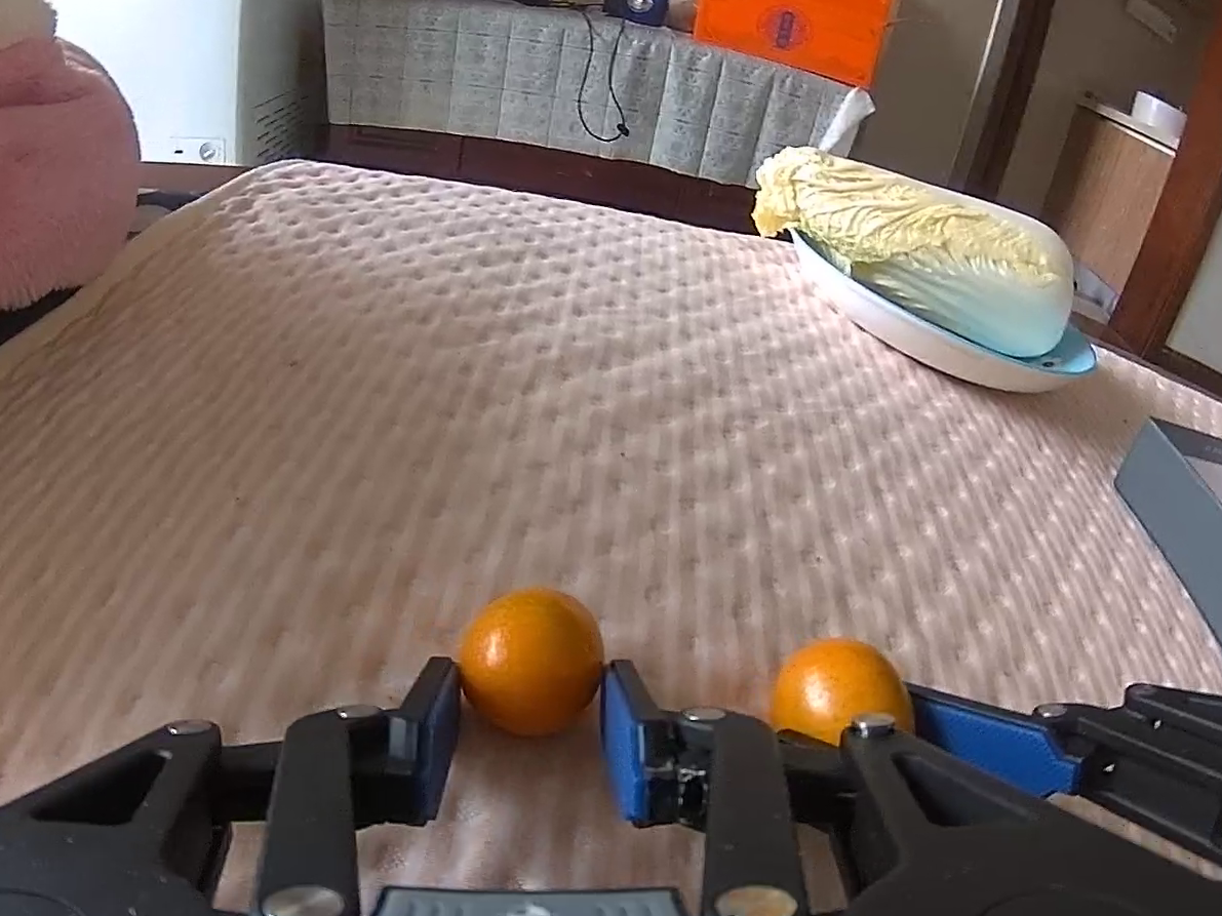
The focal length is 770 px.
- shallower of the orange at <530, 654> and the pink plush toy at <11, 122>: orange
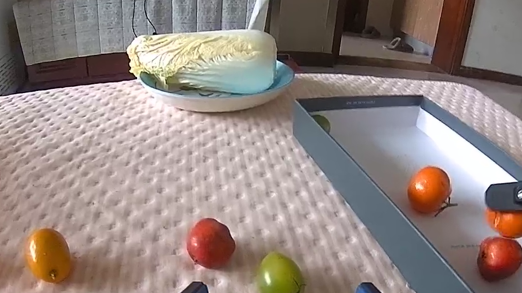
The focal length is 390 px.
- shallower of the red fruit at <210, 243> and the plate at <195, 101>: red fruit
